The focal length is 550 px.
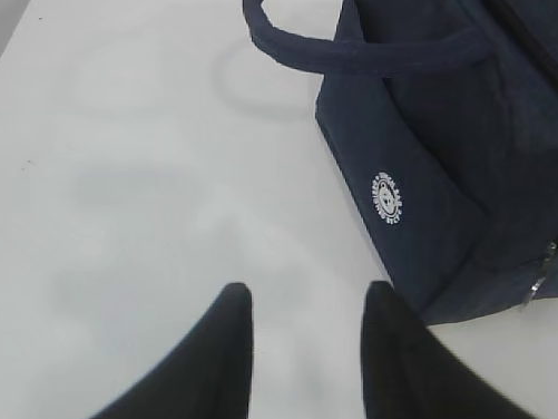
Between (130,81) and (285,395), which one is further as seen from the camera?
(130,81)

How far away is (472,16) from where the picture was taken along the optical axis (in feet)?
0.845

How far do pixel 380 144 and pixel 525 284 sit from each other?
0.120 meters

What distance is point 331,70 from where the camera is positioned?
260 millimetres

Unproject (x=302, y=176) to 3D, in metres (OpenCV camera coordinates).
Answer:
(0.019, -0.026, 0.437)

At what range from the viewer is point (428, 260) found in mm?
331

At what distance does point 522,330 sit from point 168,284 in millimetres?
239

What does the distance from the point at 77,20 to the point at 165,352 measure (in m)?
0.364

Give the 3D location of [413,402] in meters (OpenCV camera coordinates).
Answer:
(0.018, 0.026, 0.076)

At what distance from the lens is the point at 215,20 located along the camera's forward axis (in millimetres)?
550

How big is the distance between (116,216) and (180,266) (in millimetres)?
68

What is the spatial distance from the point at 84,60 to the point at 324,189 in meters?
0.266

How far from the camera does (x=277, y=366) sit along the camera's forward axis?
352 mm

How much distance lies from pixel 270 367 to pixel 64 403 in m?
0.124

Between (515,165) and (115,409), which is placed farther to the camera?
(515,165)

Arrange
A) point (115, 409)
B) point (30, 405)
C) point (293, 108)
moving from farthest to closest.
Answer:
point (293, 108) → point (30, 405) → point (115, 409)

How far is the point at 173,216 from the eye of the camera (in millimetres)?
416

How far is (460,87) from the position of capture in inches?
10.58

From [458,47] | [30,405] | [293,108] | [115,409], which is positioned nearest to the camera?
[115,409]

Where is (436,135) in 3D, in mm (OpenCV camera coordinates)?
(85, -40, 294)

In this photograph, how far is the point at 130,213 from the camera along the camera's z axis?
418 millimetres

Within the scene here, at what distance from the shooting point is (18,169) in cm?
44.3

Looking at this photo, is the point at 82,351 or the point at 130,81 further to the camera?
the point at 130,81
